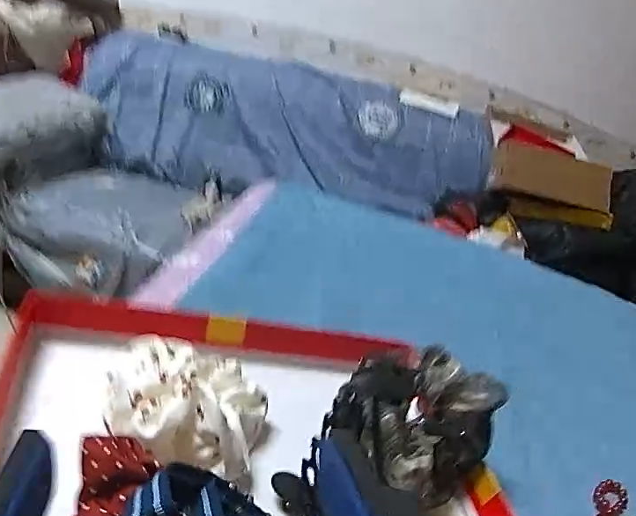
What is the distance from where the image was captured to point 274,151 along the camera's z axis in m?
1.698

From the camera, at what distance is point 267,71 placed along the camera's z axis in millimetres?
1774

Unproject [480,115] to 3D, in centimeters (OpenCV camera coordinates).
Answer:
(57.2, -48.1, 175.5)

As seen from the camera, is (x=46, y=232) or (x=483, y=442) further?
(x=46, y=232)

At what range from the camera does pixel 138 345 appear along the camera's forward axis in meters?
0.276

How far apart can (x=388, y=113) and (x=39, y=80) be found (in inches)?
46.34

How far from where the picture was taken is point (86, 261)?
1.312 m

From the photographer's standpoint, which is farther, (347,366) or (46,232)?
(46,232)

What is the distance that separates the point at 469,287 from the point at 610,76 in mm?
1614

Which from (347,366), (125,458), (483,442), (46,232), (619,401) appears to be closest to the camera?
(125,458)

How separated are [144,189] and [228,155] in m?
0.292

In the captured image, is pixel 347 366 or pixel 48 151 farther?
pixel 48 151

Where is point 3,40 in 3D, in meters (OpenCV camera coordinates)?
(-0.997, -0.759, 1.479)

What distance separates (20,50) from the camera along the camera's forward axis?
157.8cm

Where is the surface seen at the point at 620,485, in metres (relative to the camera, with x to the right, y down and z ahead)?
(0.244, 0.162, 0.343)

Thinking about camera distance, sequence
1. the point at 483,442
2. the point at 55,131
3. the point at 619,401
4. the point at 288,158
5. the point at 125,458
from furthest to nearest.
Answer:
the point at 288,158, the point at 55,131, the point at 619,401, the point at 483,442, the point at 125,458

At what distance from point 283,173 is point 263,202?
1057mm

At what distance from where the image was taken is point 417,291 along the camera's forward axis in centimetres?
55.2

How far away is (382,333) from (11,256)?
1.275 meters

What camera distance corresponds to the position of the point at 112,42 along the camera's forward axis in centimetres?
181.2

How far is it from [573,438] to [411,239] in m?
0.351

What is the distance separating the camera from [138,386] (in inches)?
9.51

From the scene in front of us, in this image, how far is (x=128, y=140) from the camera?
1.732 m
